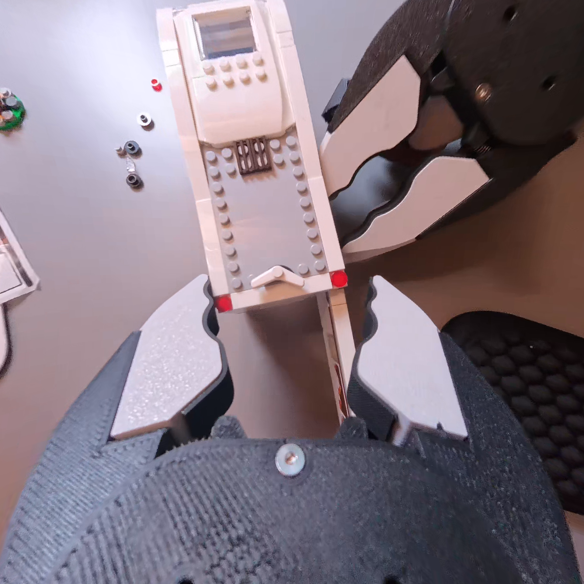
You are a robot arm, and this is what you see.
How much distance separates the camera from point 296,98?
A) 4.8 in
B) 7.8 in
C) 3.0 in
A
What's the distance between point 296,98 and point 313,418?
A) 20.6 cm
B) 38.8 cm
A
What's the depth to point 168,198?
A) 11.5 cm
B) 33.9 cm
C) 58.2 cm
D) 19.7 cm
D
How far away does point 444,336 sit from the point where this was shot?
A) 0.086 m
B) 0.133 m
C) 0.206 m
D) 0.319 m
A
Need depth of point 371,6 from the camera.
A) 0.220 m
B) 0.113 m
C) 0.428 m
A
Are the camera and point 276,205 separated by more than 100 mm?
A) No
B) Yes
B
